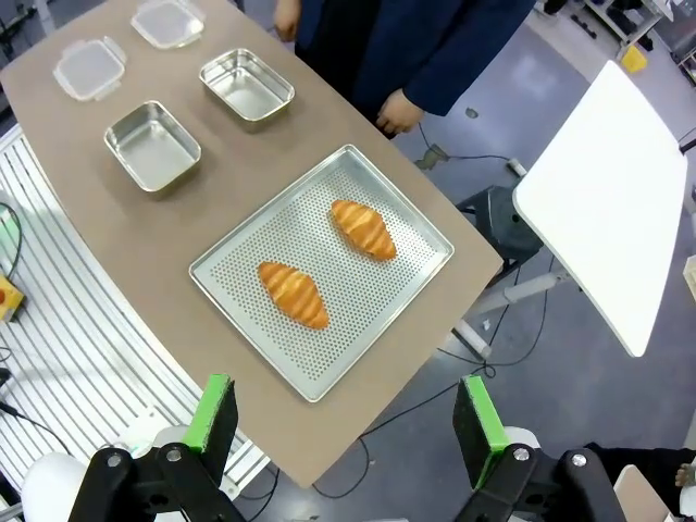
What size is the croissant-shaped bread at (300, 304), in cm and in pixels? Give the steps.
True span ≈ 12.4 cm
Edges: (276, 263), (315, 329)
Apparent span = √((315 − 276)² + (329 − 263)²) = 77 px
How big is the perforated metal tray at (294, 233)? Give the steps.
True span ≈ 30.7 cm
Edges: (265, 205), (385, 328)
Apparent span = √((385 − 265)² + (328 − 205)²) = 172 px
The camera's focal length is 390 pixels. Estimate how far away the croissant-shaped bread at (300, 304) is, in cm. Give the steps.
Depth = focal length × true span ÷ apparent span = 390 × 12.4 ÷ 77 = 62.8 cm
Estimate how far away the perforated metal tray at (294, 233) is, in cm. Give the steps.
Depth = focal length × true span ÷ apparent span = 390 × 30.7 ÷ 172 = 69.6 cm
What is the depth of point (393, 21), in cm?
63.1
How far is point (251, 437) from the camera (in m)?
0.58
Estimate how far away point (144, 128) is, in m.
0.67
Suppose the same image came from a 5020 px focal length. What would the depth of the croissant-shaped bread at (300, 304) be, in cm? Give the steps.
Depth = focal length × true span ÷ apparent span = 5020 × 12.4 ÷ 77 = 808.4 cm
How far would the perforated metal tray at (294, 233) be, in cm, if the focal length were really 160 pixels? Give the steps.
Depth = focal length × true span ÷ apparent span = 160 × 30.7 ÷ 172 = 28.6 cm
